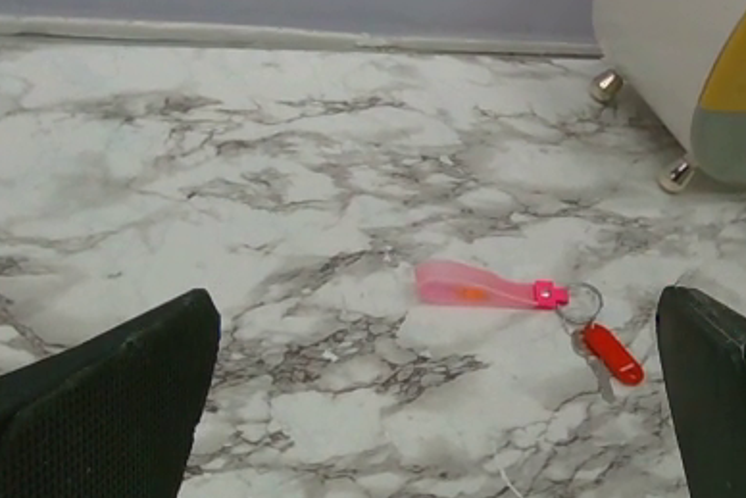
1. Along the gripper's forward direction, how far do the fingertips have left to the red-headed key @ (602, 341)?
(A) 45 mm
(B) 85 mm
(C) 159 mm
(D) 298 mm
(C) 159 mm
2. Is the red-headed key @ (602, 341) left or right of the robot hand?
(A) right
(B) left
(A) right
